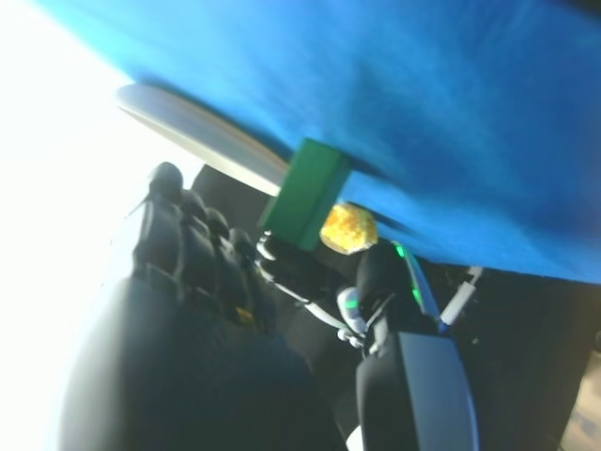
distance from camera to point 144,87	19.8 centimetres
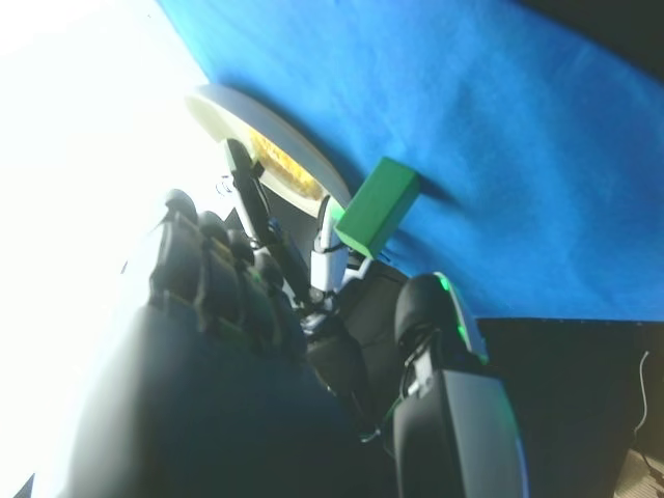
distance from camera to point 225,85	24.9 centimetres
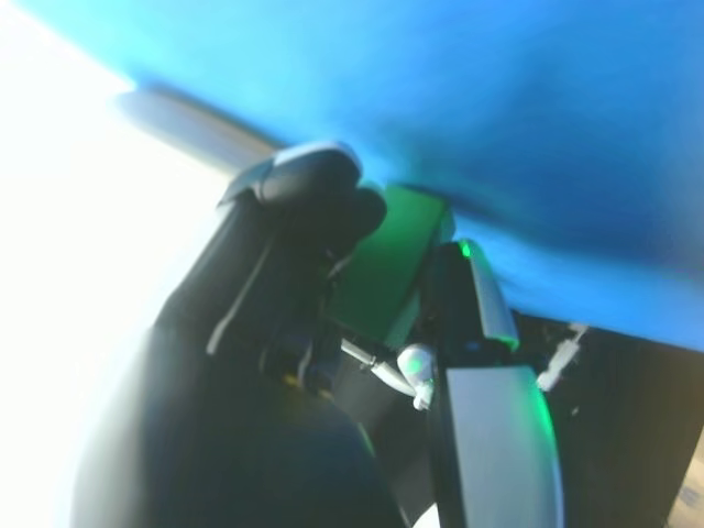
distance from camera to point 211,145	15.6 centimetres
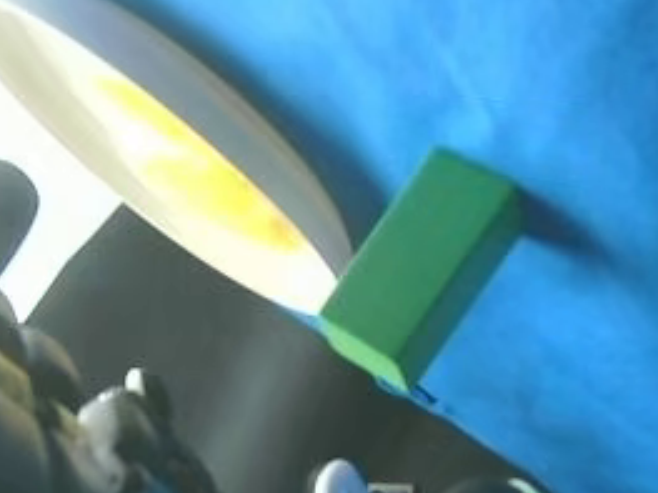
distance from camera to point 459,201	20.6 centimetres
